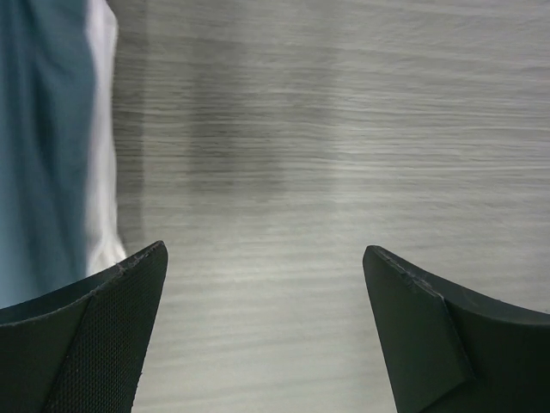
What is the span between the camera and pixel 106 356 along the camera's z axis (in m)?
0.09

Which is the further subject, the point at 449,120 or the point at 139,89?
the point at 449,120

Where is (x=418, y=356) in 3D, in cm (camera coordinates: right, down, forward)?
(4.1, 4.2, 9.6)

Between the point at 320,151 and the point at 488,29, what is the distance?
0.403 ft

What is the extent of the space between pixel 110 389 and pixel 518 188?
0.889ft

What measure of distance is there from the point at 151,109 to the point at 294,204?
0.319 feet

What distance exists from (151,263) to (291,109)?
0.12 m

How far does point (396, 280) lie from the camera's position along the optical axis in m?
0.11

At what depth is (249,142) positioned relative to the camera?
0.632ft

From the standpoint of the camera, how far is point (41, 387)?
6.6 cm

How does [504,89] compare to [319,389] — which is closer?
[504,89]

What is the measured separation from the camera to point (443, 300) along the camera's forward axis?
0.08 m

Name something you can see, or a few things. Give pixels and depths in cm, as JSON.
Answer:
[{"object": "blue-grey t-shirt", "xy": [39, 129], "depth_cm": 16.7}]

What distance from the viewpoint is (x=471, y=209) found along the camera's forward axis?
0.24 m

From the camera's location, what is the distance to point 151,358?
0.740ft

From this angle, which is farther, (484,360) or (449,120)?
(449,120)

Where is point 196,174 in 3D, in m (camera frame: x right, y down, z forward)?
(-0.045, -0.019, 0.193)

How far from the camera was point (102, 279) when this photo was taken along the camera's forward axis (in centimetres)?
9.9
